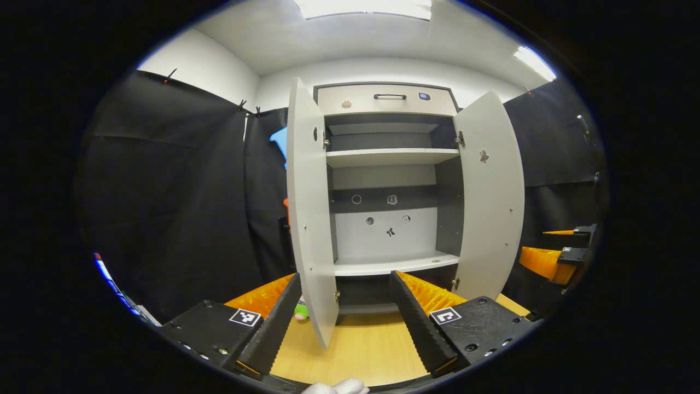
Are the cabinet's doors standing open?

Yes, both of the cabinet's doors are open.

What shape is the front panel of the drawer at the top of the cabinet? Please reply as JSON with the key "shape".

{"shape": "rectangle"}

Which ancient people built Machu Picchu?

The Inca

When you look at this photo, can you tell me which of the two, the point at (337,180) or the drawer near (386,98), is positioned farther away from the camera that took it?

The point at (337,180)

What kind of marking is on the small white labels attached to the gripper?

Black-and-white square marker patterns

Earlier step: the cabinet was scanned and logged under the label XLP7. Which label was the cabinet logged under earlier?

The cabinet was logged under the label XLP7.

